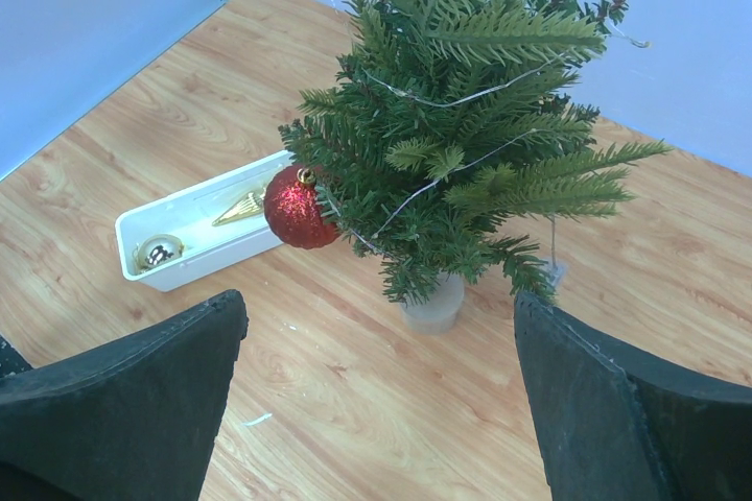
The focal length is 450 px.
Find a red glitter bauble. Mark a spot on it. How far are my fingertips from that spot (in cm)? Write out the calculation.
Where the fingertips would meet: at (376, 302), depth ≈ 14.9 cm
Red glitter bauble: at (292, 211), depth ≈ 27.7 cm
Ahead = object depth - fingertip depth = 27.7 - 14.9 = 12.8 cm
Right of the fingertips ≈ -5.7 cm
Down from the fingertips ≈ -4.1 cm
Straight-line distance = sqrt(ahead^2 + right^2 + down^2) = sqrt(12.8^2 + (-5.7)^2 + (-4.1)^2) = 14.6 cm
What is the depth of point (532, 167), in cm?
24.3
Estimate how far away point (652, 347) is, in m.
0.490
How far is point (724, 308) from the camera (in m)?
0.505
